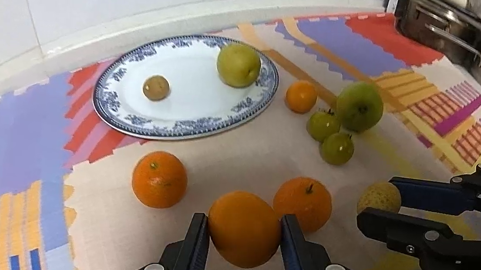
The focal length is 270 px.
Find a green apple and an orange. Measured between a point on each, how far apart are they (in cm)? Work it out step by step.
Green apple: pixel (238, 63), depth ≈ 27.3 cm
Orange: pixel (243, 224), depth ≈ 11.0 cm
Difference in the image plane ≈ 12.6 cm
Depth difference = 27.3 - 11.0 = 16.3 cm
Distance = √(difference in the image plane² + depth difference²) = √(12.6² + 16.3²) = 20.6 cm
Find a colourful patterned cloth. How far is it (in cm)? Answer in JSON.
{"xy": [33, 183], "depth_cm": 19.8}
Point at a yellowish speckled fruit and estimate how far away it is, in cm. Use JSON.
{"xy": [381, 195], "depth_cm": 13.8}
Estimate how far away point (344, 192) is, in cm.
20.9
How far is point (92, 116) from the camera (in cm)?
26.2
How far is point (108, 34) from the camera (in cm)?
32.5
